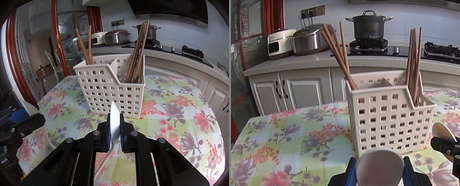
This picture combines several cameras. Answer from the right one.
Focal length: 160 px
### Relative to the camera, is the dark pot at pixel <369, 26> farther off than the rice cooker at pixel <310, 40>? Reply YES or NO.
NO

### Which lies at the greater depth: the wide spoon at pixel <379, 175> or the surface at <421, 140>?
the surface at <421, 140>

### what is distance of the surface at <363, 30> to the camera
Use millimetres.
907mm

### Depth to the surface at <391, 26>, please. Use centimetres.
116.0cm

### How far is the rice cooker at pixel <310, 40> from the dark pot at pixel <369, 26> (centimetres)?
41.1cm

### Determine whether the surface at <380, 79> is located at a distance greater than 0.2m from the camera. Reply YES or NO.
YES

